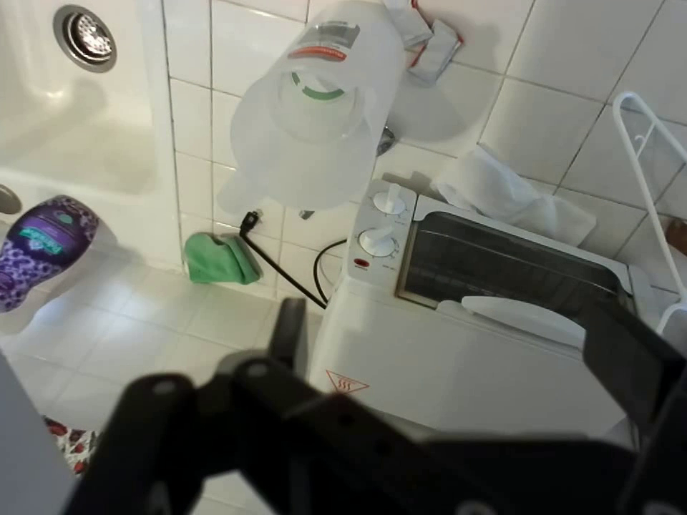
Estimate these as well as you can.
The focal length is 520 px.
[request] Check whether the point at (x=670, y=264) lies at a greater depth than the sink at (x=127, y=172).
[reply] no
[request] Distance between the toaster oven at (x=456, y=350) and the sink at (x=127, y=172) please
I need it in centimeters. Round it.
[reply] 63
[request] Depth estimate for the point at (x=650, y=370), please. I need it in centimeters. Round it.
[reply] 13
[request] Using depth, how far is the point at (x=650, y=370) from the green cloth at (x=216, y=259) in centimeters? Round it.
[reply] 77
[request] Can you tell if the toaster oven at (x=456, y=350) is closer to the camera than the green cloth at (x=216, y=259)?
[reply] yes
